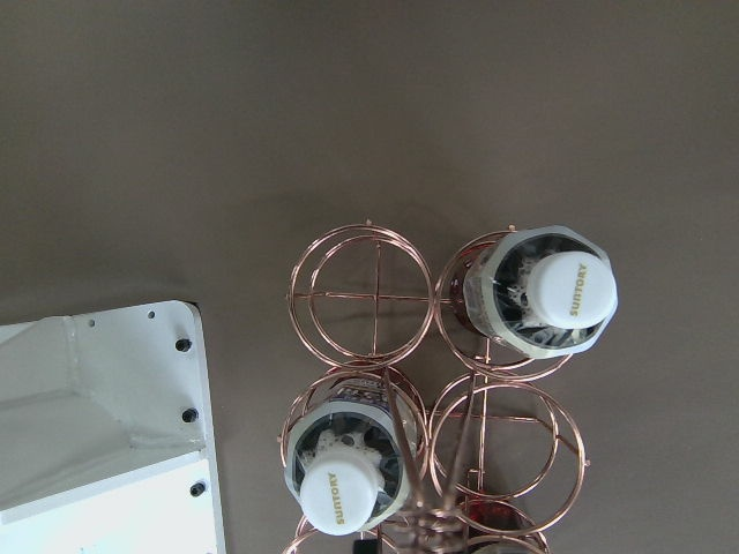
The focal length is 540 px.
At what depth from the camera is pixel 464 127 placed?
435mm

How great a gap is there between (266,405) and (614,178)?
1.096 ft

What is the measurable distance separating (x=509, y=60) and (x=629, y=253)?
0.179 m

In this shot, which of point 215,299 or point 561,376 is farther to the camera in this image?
point 215,299

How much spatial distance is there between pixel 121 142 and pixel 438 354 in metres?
0.345

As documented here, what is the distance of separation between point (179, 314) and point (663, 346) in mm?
385

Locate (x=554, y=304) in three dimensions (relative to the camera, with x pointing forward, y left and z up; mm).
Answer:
(224, -77, -10)

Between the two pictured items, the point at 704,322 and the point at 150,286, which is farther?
the point at 150,286

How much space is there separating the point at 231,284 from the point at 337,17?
0.247m

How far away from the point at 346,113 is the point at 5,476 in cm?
36.1

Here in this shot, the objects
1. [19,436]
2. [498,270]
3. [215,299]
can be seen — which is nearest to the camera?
[498,270]

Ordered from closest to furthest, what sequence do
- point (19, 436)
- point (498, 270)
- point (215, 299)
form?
point (498, 270) → point (19, 436) → point (215, 299)

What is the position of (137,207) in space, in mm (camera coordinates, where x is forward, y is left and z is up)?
(487, 211, 66)

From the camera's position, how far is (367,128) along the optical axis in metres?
0.451

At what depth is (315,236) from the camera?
454 mm

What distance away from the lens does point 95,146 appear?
0.500 metres

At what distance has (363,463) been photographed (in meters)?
0.234

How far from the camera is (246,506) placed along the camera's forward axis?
45.2cm

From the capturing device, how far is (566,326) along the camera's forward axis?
0.227 metres

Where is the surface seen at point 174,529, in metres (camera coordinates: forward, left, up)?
(0.446, 0.162, -0.207)

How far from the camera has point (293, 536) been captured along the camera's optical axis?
0.443 m

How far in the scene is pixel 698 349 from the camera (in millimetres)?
394

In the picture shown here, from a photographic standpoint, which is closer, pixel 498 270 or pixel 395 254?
pixel 498 270
